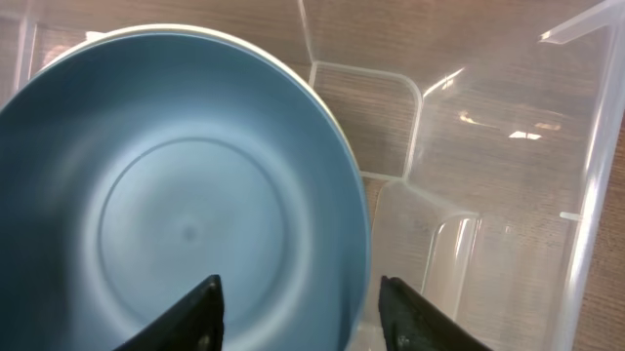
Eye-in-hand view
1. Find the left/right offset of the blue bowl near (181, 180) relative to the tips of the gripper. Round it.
Left 3 in.
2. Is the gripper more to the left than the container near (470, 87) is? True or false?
True.
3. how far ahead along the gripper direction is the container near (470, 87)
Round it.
6 in.
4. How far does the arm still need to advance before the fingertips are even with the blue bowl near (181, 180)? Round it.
4 in.
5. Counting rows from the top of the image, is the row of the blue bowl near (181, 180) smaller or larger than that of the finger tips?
Smaller.
